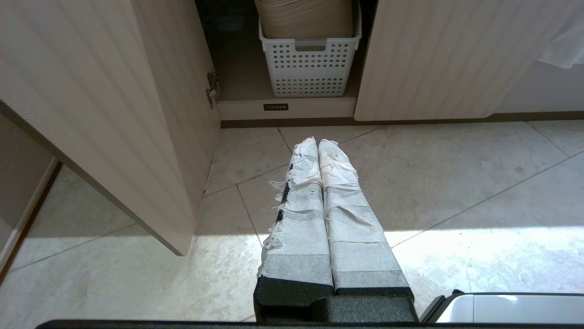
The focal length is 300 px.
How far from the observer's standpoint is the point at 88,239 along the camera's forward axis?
2.451ft

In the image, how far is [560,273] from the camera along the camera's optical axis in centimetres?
67.5

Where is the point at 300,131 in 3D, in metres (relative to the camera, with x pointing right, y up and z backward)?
(0.024, 0.115, -0.928)

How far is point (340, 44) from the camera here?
73.9 centimetres

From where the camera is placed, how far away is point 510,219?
751mm

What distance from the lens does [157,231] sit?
21.55 inches

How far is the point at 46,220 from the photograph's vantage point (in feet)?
2.556

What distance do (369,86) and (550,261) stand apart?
0.600m

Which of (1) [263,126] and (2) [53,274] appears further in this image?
(1) [263,126]

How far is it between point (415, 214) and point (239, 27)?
0.892 m

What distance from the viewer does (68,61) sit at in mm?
346

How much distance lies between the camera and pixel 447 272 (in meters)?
0.685

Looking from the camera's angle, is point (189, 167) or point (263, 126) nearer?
point (189, 167)

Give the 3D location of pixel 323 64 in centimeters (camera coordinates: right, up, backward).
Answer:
(8.1, 27.8, -79.1)

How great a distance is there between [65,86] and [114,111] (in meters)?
0.081

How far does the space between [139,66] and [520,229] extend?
916 millimetres

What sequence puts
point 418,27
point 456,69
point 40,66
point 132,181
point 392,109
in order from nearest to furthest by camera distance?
1. point 40,66
2. point 132,181
3. point 418,27
4. point 456,69
5. point 392,109

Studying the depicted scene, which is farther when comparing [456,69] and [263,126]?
[263,126]

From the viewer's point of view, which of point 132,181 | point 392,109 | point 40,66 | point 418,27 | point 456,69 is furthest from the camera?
point 392,109

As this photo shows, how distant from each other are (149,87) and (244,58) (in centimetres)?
55.9

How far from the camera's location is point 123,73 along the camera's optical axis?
435mm

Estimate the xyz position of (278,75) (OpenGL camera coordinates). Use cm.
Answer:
(-4.1, 26.0, -82.7)

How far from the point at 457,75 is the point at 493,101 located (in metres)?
0.168
